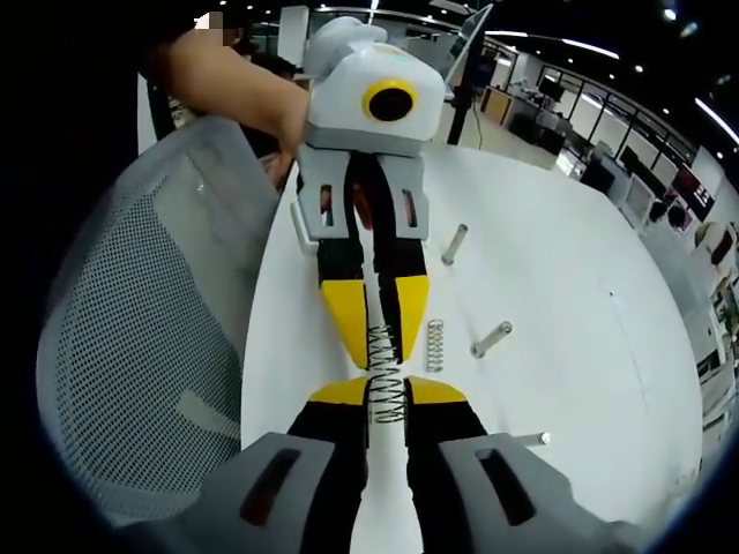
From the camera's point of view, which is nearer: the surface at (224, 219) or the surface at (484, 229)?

The surface at (224, 219).

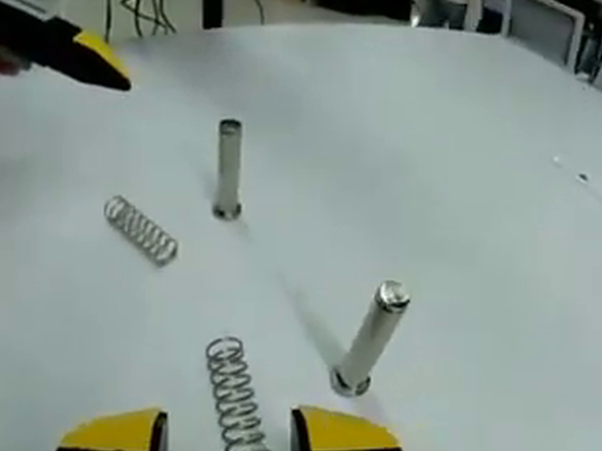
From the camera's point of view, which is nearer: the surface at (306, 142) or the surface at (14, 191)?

The surface at (14, 191).

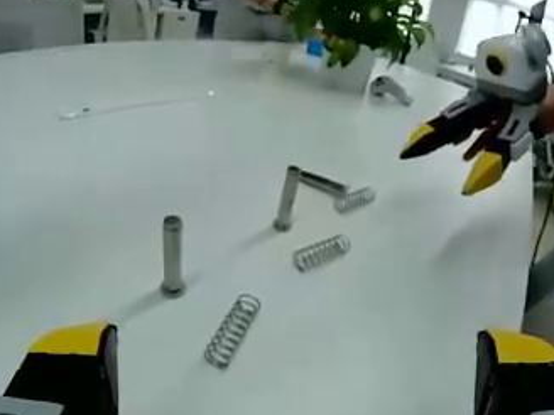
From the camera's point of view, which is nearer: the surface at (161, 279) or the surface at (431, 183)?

The surface at (161, 279).

